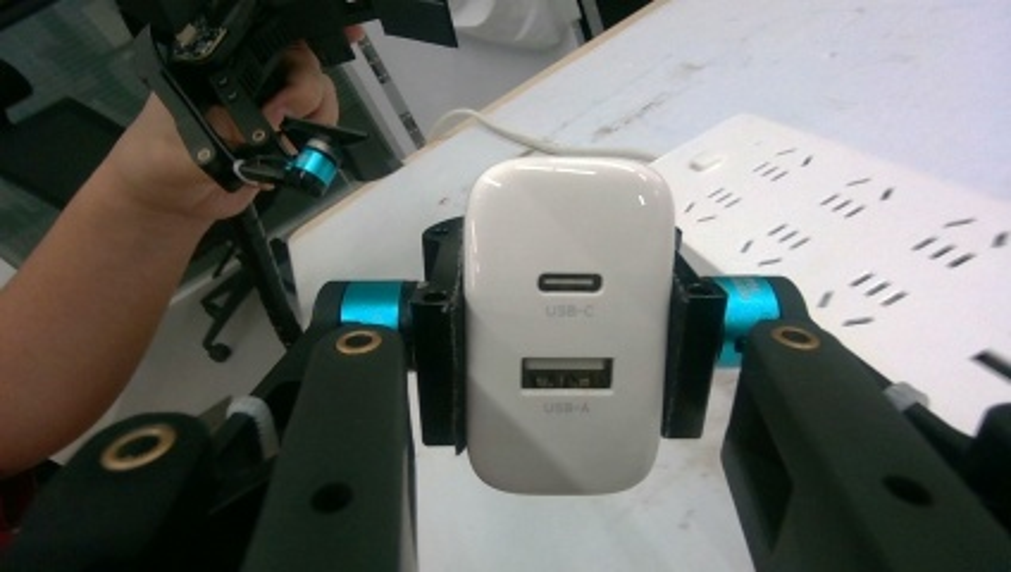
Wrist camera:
> Figure out the length of the white charger. (in mm) Tell me briefly.
I'd guess 59 mm.
